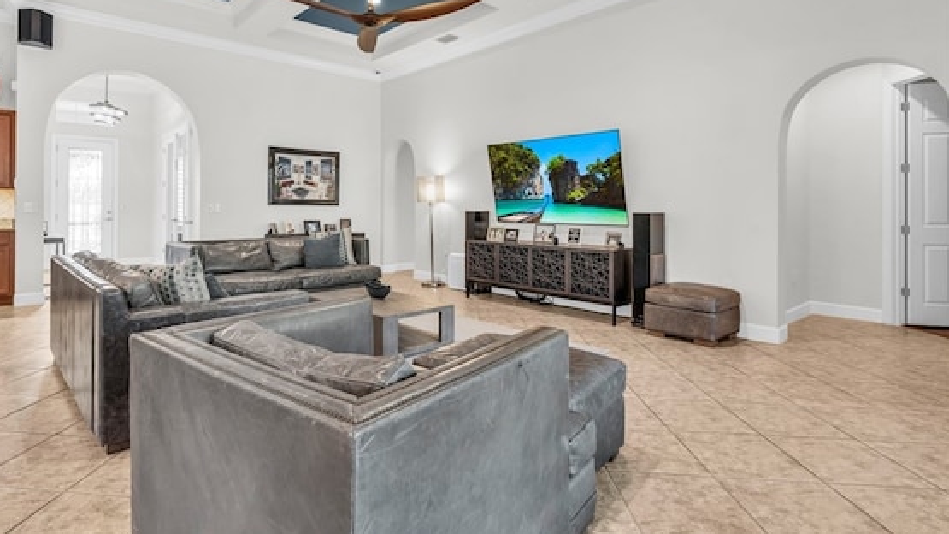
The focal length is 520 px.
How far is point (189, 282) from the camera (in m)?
2.889
